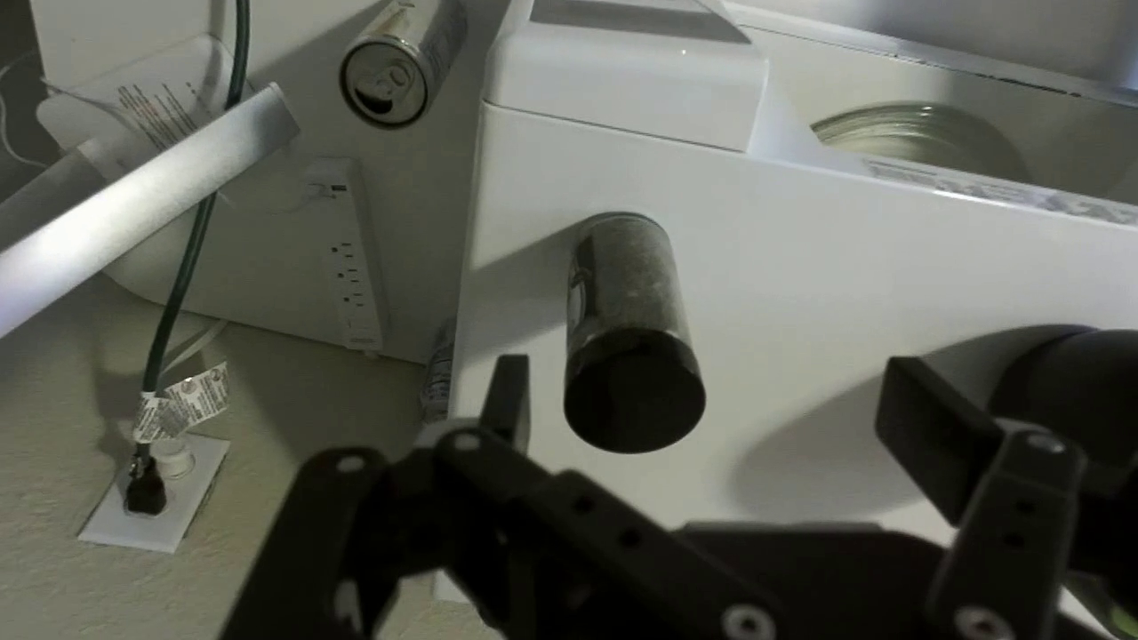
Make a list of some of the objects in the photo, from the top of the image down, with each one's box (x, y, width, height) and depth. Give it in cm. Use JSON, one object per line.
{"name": "white appliance", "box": [452, 0, 686, 542], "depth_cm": 27.8}
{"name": "white metal bar", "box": [0, 84, 300, 253], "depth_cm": 33.6}
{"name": "white wall outlet", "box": [304, 158, 85, 193], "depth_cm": 59.5}
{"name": "black round container", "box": [564, 213, 141, 240], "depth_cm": 19.9}

